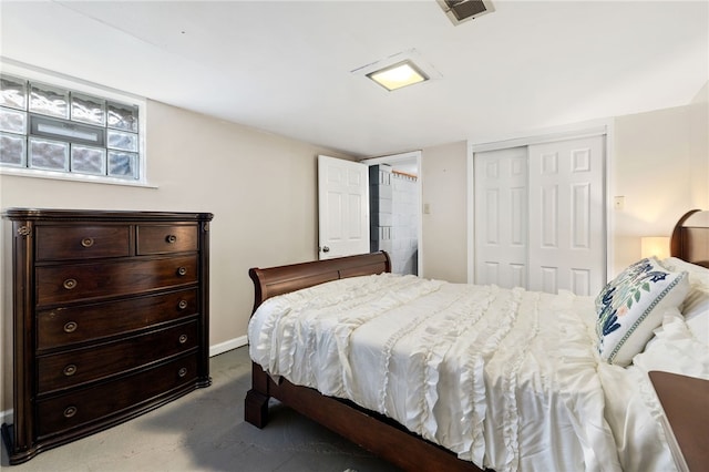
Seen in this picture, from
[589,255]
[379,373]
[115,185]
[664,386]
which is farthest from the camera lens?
[589,255]

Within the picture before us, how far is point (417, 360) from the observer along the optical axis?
1147mm

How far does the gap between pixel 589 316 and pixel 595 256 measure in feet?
5.14

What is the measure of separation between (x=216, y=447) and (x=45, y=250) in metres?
1.34

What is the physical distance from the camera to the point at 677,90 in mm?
2146

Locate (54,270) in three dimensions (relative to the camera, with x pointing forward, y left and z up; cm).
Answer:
(157, 155, -18)

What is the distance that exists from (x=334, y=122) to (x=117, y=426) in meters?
2.69

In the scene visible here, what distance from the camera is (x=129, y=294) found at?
5.92 feet

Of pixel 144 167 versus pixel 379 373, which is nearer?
pixel 379 373

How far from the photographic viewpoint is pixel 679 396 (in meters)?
0.59

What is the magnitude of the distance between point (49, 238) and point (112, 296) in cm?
42

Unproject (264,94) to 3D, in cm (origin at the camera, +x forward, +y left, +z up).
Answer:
(225, 67, 105)

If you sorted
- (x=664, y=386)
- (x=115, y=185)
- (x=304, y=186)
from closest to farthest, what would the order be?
(x=664, y=386) → (x=115, y=185) → (x=304, y=186)

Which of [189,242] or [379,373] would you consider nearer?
[379,373]

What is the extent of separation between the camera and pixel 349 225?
395 cm

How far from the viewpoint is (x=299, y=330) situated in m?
1.52

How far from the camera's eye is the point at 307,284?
82.6 inches

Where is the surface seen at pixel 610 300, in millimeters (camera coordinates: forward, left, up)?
(1315, -1111, -281)

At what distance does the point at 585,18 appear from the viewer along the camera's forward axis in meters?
1.41

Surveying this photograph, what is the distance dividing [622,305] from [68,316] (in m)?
2.59

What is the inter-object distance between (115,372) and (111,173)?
4.58 feet

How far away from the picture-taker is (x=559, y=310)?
1668 mm
